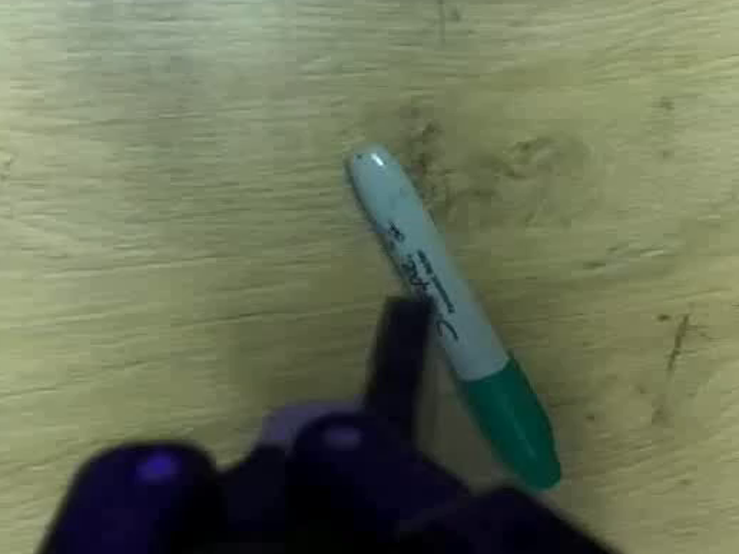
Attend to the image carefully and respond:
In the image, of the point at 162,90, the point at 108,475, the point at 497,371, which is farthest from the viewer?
the point at 497,371

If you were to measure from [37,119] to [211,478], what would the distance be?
0.244 metres

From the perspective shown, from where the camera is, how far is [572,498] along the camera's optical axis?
40.2cm

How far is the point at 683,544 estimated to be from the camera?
416 millimetres

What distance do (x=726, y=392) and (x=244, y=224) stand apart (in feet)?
0.647

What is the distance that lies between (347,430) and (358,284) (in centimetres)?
24.3

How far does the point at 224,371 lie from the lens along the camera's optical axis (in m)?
0.368

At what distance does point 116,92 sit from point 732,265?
0.228m

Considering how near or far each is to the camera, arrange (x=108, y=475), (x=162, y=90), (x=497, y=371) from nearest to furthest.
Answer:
(x=108, y=475), (x=162, y=90), (x=497, y=371)

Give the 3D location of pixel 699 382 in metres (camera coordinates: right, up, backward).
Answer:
(0.129, -0.041, -0.398)

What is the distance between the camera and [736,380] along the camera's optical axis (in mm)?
400

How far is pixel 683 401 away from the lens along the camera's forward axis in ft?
1.308

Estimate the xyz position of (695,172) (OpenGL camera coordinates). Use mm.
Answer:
(120, 38, -374)

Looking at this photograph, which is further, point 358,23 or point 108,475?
point 358,23

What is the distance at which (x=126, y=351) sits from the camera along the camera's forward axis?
36.1 centimetres

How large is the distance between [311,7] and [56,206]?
0.335 feet

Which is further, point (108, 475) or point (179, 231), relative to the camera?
point (179, 231)

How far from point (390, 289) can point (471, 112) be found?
6.8 centimetres

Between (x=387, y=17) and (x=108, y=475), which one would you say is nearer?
(x=108, y=475)

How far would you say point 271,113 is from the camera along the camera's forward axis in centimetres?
34.7

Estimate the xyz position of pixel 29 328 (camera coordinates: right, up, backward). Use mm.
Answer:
(-108, -16, -355)

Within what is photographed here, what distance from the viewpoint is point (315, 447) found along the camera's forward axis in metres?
0.118

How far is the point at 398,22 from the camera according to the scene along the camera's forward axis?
345 millimetres
